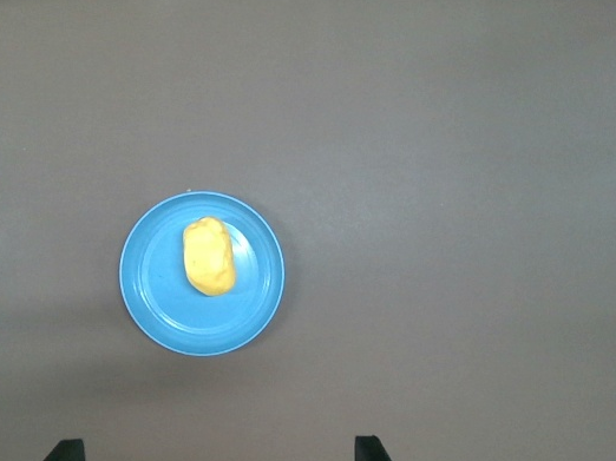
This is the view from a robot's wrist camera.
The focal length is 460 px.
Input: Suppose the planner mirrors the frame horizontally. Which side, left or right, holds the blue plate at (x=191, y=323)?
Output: right
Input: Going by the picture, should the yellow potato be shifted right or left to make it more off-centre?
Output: left
